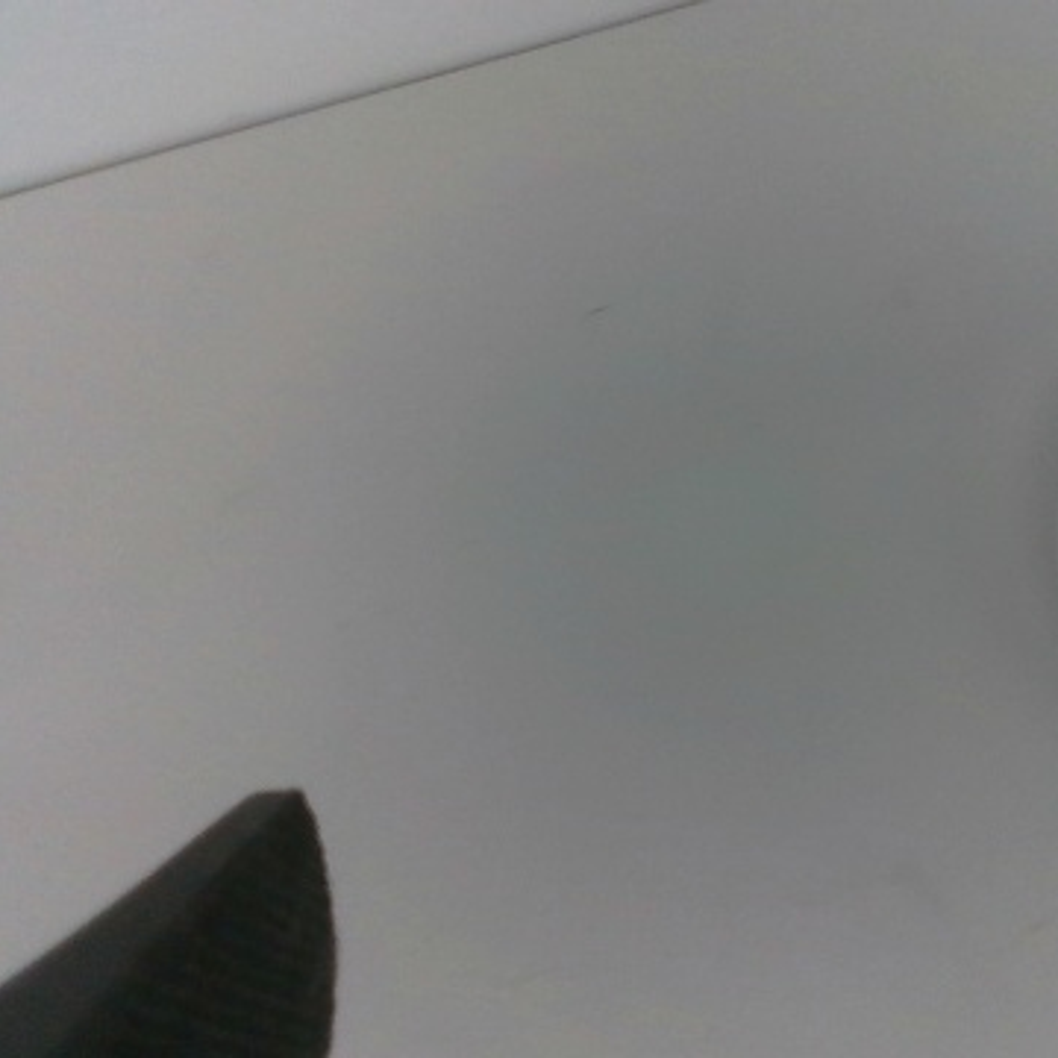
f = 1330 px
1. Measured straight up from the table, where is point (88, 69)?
It's 5.9 cm up.
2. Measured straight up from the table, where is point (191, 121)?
Its height is 2.2 cm.
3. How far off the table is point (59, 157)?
It's 2.1 cm up.
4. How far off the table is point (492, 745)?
Its height is 0.0 cm.
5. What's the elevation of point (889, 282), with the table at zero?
Its height is 0.0 cm.
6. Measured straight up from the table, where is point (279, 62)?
It's 3.8 cm up.
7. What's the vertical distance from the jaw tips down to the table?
The drop is 32.5 cm.
